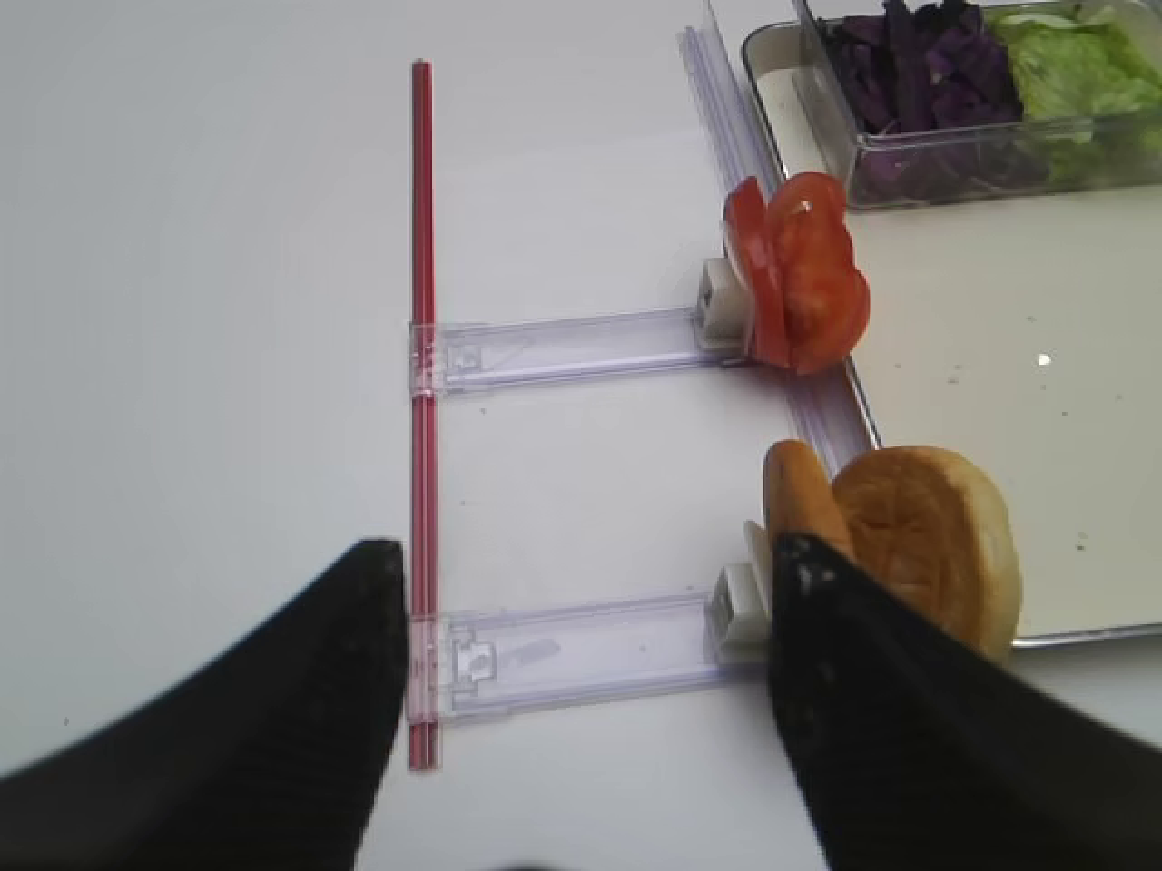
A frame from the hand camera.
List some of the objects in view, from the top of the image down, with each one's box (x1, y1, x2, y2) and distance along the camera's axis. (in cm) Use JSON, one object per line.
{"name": "clear plastic container", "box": [793, 0, 1162, 209], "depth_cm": 44.1}
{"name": "purple cabbage", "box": [821, 0, 1044, 201], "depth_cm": 47.9}
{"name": "green lettuce", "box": [990, 7, 1162, 181], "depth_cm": 47.0}
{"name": "white tray", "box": [743, 25, 1162, 644], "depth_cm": 41.1}
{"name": "red tomato", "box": [724, 178, 790, 368], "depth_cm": 38.1}
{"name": "white plastic block", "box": [695, 258, 752, 352], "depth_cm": 38.7}

